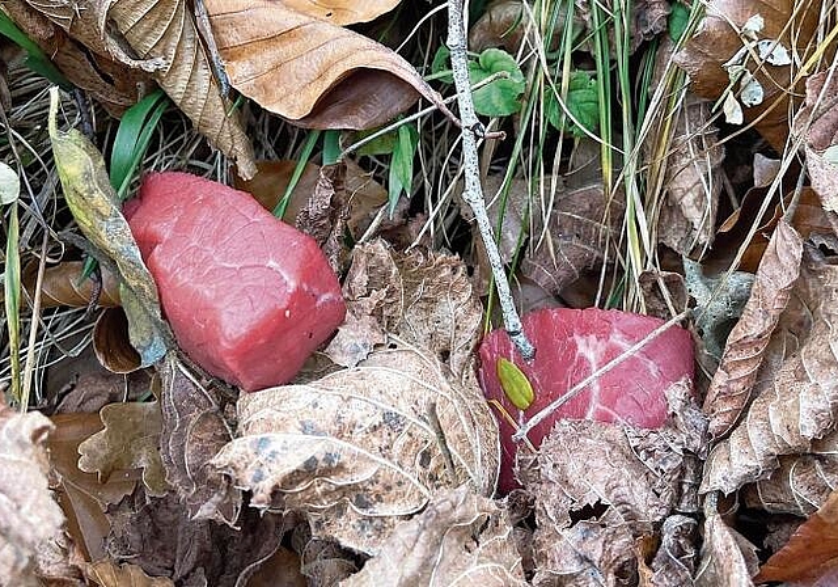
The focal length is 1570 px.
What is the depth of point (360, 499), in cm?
36.3
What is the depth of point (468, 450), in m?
0.38
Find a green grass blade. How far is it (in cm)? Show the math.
Location: (134, 139)
Edges: (114, 189), (159, 89)
Size in the image = √((159 - 114)² + (189 - 89)²) = 110 px
True size ≈ 2.9 cm
Depth = focal length × true size / size in the image = 1570 × 2.9 / 110 = 41.4 cm
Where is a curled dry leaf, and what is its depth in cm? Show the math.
Location: (363, 444)
Edges: (219, 468), (494, 423)
Size in the image = √((494 - 219)² + (468 - 423)²) = 279 px
True size ≈ 6.5 cm
Depth = focal length × true size / size in the image = 1570 × 6.5 / 279 = 36.6 cm
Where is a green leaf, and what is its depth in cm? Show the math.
Location: (109, 235)
Edges: (51, 91), (161, 358)
Size in the image = √((161 - 51)² + (358 - 91)²) = 289 px
True size ≈ 7.2 cm
Depth = focal length × true size / size in the image = 1570 × 7.2 / 289 = 39.1 cm
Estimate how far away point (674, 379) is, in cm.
39.4
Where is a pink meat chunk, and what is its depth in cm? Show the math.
Location: (235, 278)
Edges: (143, 181), (305, 357)
Size in the image = √((305 - 143)² + (357 - 181)²) = 239 px
True size ≈ 5.8 cm
Depth = focal length × true size / size in the image = 1570 × 5.8 / 239 = 38.1 cm
